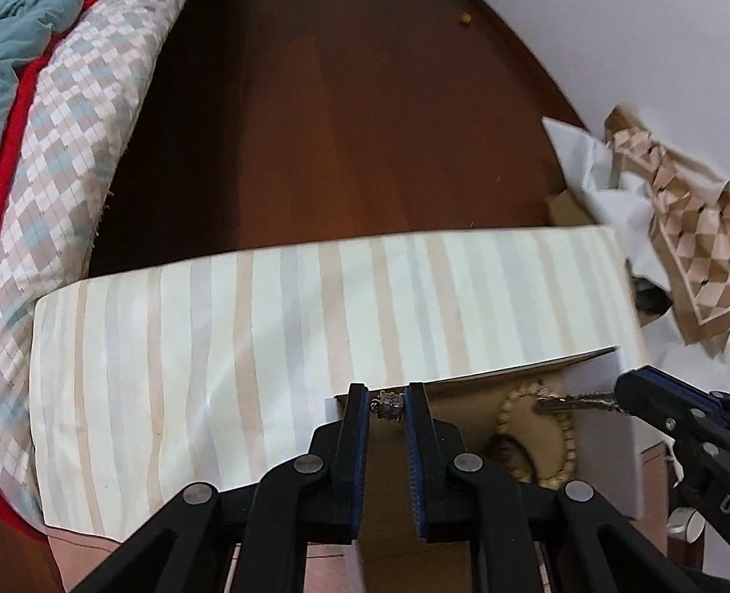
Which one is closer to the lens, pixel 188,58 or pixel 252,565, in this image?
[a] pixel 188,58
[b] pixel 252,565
b

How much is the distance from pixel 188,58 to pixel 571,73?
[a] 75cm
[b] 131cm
b

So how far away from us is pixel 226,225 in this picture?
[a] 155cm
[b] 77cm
b

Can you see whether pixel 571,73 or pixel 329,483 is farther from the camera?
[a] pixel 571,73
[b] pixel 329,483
a

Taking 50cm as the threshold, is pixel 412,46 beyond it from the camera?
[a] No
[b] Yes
b

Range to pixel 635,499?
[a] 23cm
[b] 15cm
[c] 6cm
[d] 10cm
b

